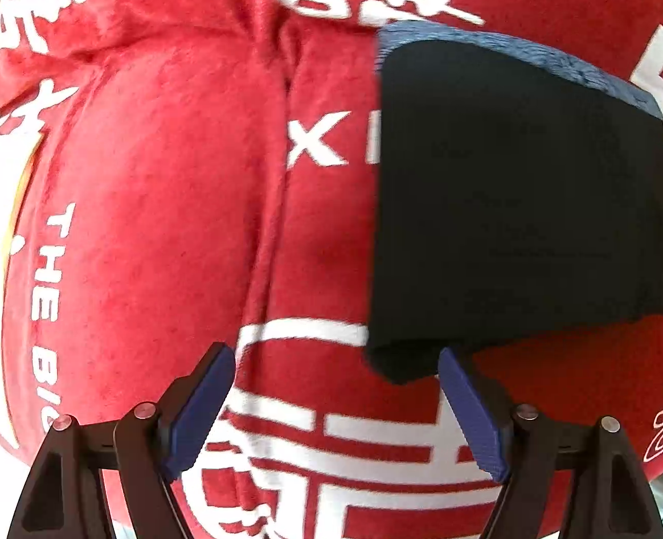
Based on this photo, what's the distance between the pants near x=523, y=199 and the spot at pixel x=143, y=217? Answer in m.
0.257 meters
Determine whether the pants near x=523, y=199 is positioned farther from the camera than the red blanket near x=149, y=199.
No
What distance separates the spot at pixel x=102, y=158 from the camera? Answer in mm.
220 millimeters
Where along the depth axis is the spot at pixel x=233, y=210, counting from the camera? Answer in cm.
22.4 centimeters
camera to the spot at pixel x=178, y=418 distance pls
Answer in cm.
7.3 centimeters
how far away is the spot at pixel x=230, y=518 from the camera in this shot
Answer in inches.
7.3 inches
